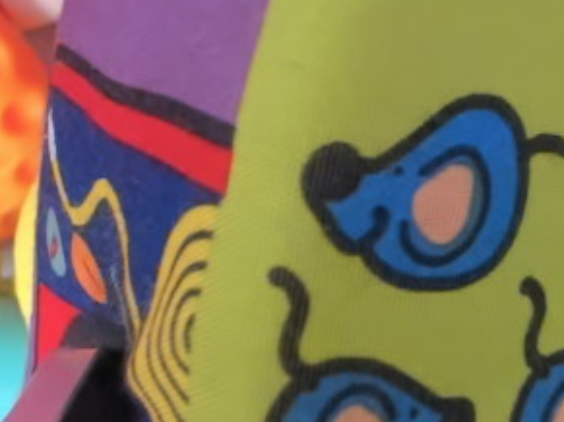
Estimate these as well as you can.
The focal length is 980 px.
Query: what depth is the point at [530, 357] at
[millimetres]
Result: 77 millimetres
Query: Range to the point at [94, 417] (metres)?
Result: 0.09 metres
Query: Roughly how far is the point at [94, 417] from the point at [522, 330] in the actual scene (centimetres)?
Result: 4 centimetres
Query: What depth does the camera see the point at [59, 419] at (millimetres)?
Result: 91 millimetres
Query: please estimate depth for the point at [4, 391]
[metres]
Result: 0.20 metres
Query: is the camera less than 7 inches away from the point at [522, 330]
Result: Yes
